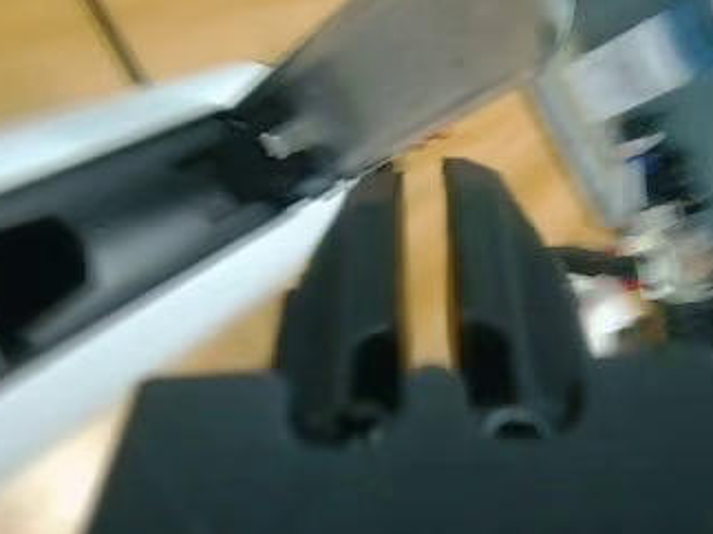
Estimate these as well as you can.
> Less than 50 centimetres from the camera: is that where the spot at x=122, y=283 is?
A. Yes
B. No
A
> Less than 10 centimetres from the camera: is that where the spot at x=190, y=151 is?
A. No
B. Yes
A
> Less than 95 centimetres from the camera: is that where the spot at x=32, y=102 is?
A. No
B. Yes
B
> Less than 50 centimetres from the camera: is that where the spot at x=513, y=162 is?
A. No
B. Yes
A
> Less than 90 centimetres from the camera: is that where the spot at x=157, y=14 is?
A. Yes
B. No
A
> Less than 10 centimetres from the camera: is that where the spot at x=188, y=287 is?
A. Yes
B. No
B
